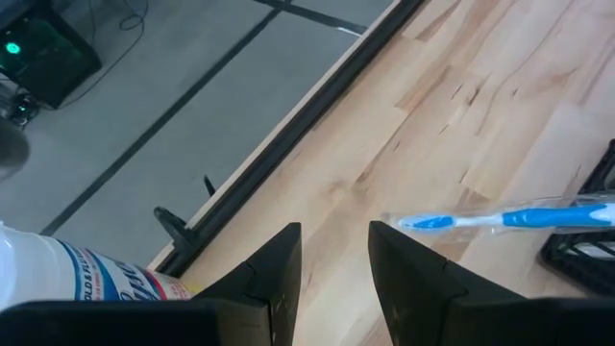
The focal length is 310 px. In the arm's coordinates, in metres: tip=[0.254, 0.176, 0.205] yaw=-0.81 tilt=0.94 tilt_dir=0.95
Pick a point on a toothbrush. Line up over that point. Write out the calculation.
Toothbrush: pixel (594, 215)
Spot straight below the gripper: (382, 318)
Offset right in the image ≈ 0.136 m
Offset up in the image ≈ 0.034 m
Image right, in the arm's axes = (cos(yaw), sin(yaw)) = (cos(-0.81), sin(-0.81)) = (0.689, -0.724)
Image up, in the arm's axes = (-sin(yaw), cos(yaw)) = (0.724, 0.689)
Move = offset right × image right + offset up × image up = 0.136 × (0.689, -0.724) + 0.034 × (0.724, 0.689) = (0.118, -0.075) m
Goal = tip + move = (0.254, 0.176) + (0.118, -0.075) = (0.372, 0.101) m
Length of the move = √(0.118² + (-0.075)²) = 0.140 m
Lined up before moving (within 0.02 m)? 0.140 ≥ 0.02, so no
